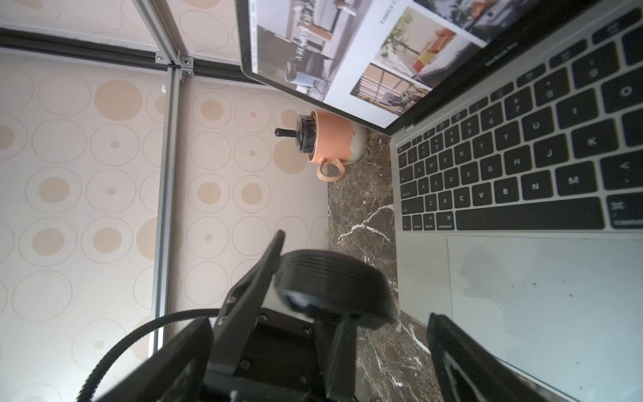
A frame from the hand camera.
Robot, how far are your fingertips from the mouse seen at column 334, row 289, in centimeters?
1.7
